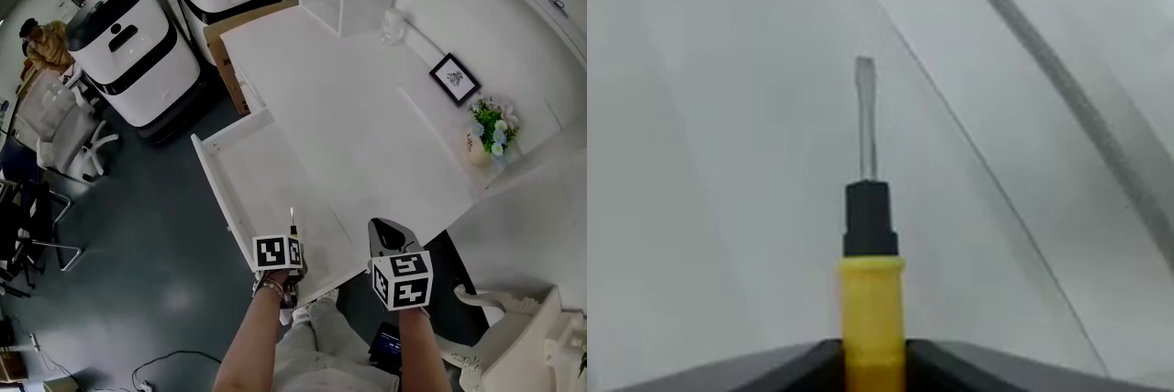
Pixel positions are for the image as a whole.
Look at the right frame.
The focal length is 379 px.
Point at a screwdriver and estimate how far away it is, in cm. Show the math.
Pixel: (874, 276)
Endpoints: (840, 322), (903, 320)
Apparent size = sqrt((903 - 840)^2 + (322 - 320)^2) = 63 px
True size: about 1.9 cm
Depth = focal length * true size / apparent size = 379 * 1.9 / 63 = 11.4 cm
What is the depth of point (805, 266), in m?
0.18
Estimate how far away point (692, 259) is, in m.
0.16
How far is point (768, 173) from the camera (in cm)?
19.5
